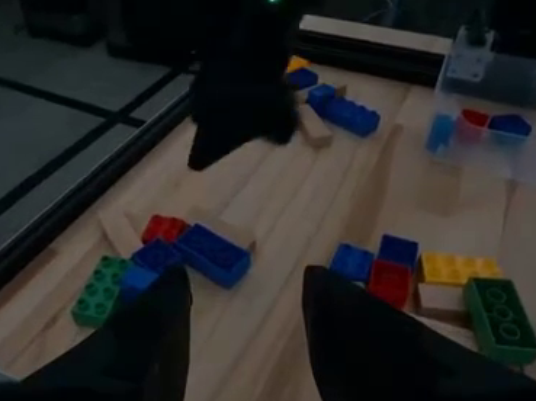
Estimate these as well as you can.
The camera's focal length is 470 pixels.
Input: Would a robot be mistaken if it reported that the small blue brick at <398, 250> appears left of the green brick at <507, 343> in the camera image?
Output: No.
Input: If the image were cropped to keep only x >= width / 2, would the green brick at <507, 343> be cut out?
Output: No.
